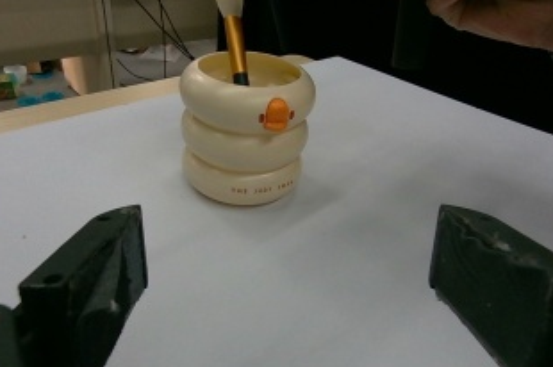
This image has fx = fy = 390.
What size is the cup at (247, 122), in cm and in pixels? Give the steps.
Real span ≈ 12.9 cm
Opposite edges: (247, 52), (247, 203)
Apparent span = 203 − 52 = 151 px
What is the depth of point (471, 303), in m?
0.085
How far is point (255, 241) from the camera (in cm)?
28.8
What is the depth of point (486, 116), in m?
0.522
